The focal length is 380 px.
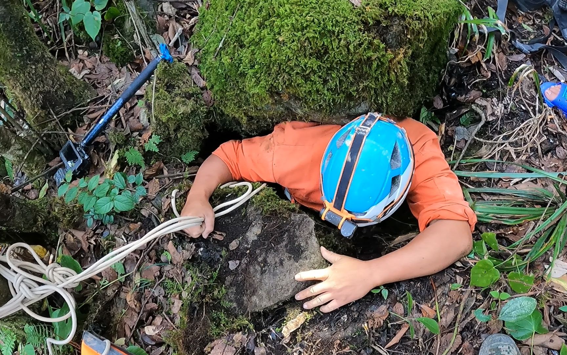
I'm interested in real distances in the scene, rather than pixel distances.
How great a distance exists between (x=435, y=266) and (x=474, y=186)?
80cm

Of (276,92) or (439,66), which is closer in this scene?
(276,92)

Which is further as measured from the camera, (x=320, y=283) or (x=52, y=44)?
(x=52, y=44)

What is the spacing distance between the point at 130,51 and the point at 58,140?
30.2 inches

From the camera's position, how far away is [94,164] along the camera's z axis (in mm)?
2398

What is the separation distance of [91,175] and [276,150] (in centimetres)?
117

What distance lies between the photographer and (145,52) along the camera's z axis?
2652mm

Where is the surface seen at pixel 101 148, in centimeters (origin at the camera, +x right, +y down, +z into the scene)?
(-116, -19, 243)

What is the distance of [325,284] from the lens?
6.61ft

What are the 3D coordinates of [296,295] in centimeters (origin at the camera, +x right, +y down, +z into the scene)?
(7, 64, 204)

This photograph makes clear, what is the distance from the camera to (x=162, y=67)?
91.6 inches

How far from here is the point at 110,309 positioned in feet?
6.90

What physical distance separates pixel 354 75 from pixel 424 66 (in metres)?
0.60

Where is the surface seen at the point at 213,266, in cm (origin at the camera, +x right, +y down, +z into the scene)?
(-39, 50, 212)

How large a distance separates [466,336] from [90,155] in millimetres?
2458

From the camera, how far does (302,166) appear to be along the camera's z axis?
2.37 meters

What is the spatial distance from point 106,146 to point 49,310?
3.27 feet

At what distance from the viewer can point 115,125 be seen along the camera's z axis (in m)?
2.46

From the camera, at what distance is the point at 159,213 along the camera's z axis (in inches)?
90.3

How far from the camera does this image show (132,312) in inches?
81.7

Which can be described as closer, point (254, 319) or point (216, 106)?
point (254, 319)
